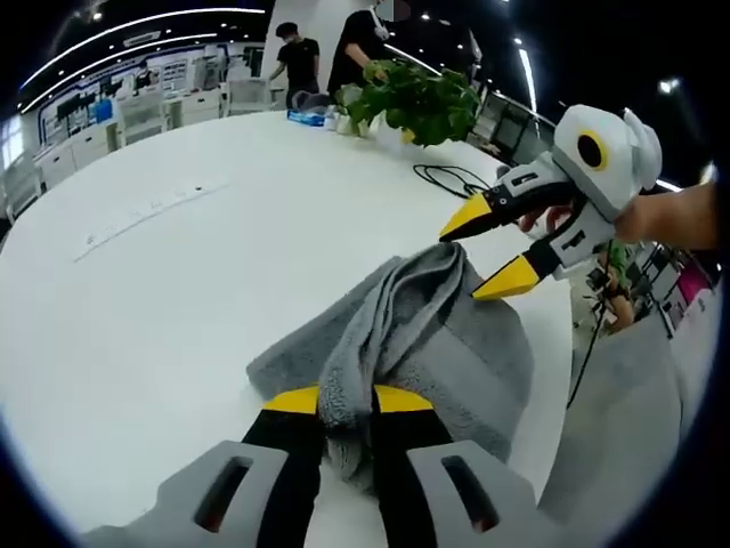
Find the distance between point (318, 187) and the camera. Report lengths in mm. That's 370 mm.
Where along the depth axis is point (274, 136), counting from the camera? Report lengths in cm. 54.3 cm or so.
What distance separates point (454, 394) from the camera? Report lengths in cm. Maybe 12.6 cm.
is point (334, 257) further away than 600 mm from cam No.
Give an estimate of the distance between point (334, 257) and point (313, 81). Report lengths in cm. Best guess: 289.8 cm.
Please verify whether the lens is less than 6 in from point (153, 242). No.
